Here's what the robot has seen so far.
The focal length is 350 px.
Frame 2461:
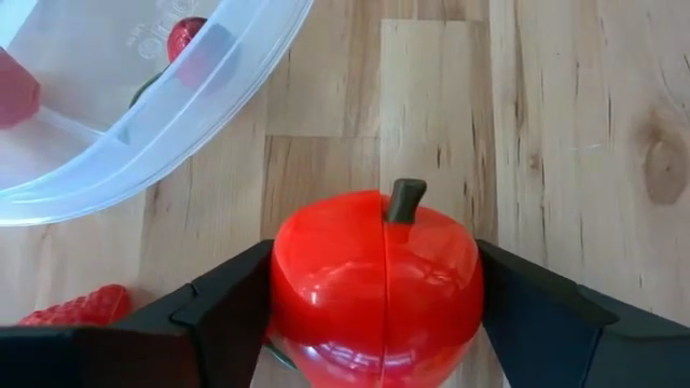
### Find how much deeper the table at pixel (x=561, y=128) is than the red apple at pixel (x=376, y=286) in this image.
The table at pixel (x=561, y=128) is farther from the camera than the red apple at pixel (x=376, y=286) by 0.055 m.

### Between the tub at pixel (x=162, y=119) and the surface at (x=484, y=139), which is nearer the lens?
Between the surface at (x=484, y=139) and the tub at pixel (x=162, y=119), the one closer to the camera is the tub at pixel (x=162, y=119).

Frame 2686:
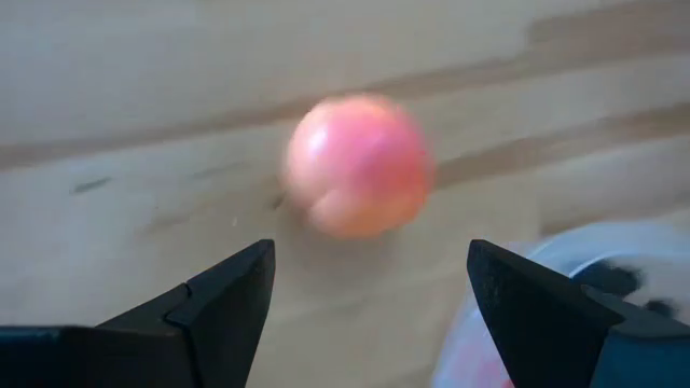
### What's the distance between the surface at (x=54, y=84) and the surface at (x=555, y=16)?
A straight line from the surface at (x=54, y=84) to the surface at (x=555, y=16) would be 0.223 m long.

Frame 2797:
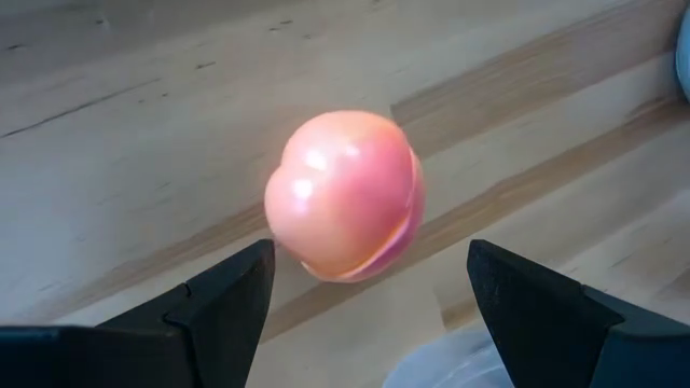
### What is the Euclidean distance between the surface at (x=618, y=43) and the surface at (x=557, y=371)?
The distance separating the surface at (x=618, y=43) and the surface at (x=557, y=371) is roughly 0.183 m.

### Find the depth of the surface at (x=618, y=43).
The range from the camera to the surface at (x=618, y=43) is 0.176 m.

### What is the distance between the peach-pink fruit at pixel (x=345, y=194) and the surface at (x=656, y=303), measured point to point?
In the real scene, the peach-pink fruit at pixel (x=345, y=194) and the surface at (x=656, y=303) are separated by 0.246 m, point to point.

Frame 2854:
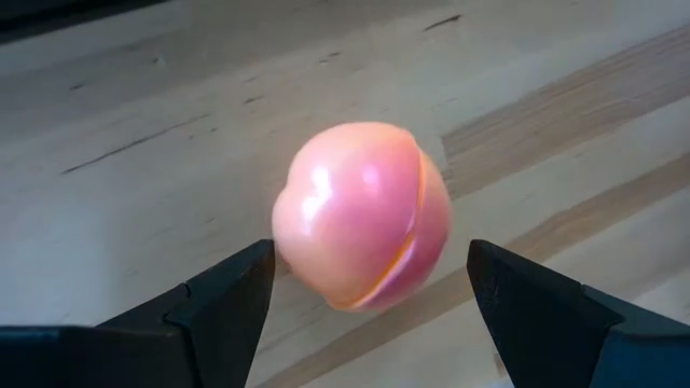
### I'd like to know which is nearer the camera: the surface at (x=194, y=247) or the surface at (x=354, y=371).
Of the surface at (x=194, y=247) and the surface at (x=354, y=371), nearest the camera position is the surface at (x=194, y=247).

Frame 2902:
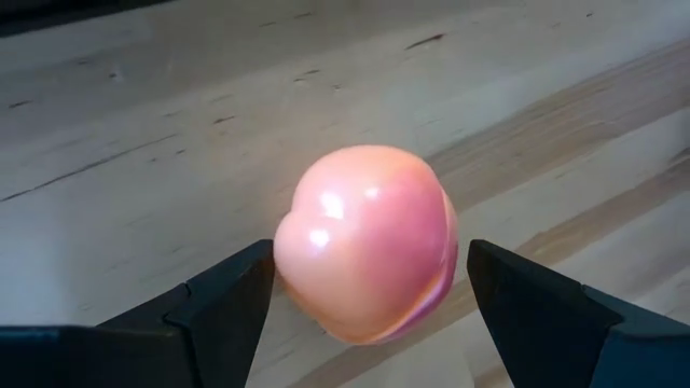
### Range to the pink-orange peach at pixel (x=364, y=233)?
Along the camera's viewing axis, the pink-orange peach at pixel (x=364, y=233) is 0.092 m out.

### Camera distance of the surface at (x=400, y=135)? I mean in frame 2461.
Seen from the camera, the surface at (x=400, y=135) lies at a depth of 0.133 m.

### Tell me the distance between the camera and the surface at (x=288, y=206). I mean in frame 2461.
The camera is separated from the surface at (x=288, y=206) by 0.128 m.

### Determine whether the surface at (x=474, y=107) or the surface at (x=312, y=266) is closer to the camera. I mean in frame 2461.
For the surface at (x=474, y=107) versus the surface at (x=312, y=266), closer to the camera is the surface at (x=312, y=266).

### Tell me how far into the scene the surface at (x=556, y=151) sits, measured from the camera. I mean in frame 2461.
The surface at (x=556, y=151) is at a depth of 0.132 m.

